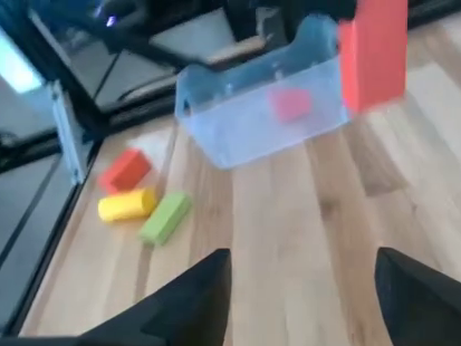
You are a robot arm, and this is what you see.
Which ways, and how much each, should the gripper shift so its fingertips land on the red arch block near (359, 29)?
right: 1.2 inches, up: 2.8 inches and forward: 3.5 inches
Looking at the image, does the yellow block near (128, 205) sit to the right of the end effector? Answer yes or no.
no
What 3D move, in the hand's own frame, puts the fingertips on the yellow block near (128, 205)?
left: 6.6 inches, down: 3.5 inches and forward: 11.0 inches
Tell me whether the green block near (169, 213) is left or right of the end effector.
left
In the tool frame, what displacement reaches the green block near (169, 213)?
left: 4.6 inches, down: 3.5 inches and forward: 10.0 inches
